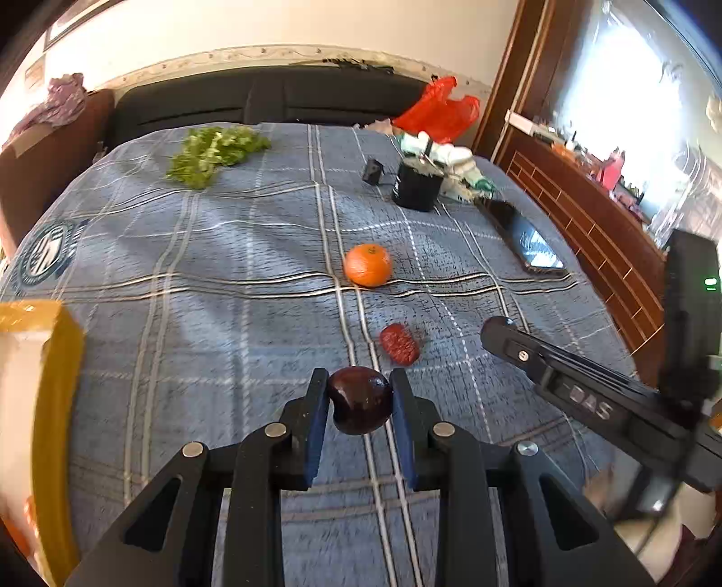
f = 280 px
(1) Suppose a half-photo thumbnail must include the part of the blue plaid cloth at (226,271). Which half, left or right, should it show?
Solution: left
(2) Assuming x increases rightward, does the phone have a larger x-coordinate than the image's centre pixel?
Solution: yes
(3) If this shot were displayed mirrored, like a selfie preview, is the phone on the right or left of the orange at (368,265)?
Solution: left
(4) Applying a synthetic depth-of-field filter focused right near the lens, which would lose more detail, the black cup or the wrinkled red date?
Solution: the black cup
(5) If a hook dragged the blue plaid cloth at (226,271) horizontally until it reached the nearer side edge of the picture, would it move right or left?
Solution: left
